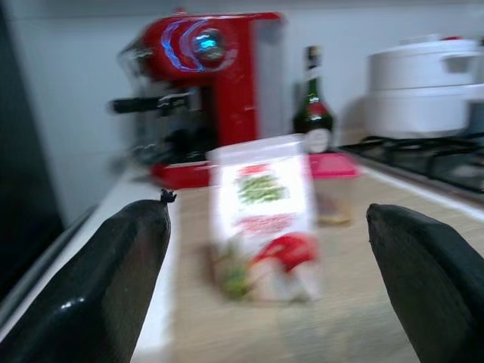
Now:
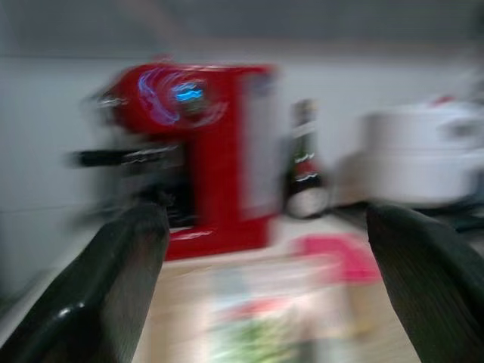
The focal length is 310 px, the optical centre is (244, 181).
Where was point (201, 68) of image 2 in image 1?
[216, 18]
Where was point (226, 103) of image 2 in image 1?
[238, 50]
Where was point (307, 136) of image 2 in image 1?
[313, 81]
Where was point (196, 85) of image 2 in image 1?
[211, 34]
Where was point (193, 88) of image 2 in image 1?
[209, 37]
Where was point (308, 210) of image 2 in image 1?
[314, 149]
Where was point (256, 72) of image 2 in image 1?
[265, 19]
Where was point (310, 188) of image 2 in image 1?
[316, 130]
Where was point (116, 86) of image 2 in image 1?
[142, 39]
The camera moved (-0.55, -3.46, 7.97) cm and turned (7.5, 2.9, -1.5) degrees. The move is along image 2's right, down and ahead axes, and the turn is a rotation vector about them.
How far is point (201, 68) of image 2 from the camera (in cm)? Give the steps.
In image 1: (216, 18)
Lens distortion: small
Corrected for the turn = (216, 18) rotated by (-7.5, -2.9, 1.5) degrees = (206, 65)
Disparity in x = 206 - 201 = 5 px, too small to triangulate
Estimated depth ~ 40.6 cm
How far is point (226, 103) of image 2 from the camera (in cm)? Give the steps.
In image 1: (238, 50)
Lens distortion: small
Corrected for the turn = (238, 50) rotated by (-7.5, -2.9, 1.5) degrees = (226, 95)
Disparity in y = 95 - 103 = -8 px, too small to triangulate
Estimated depth ~ 42.2 cm
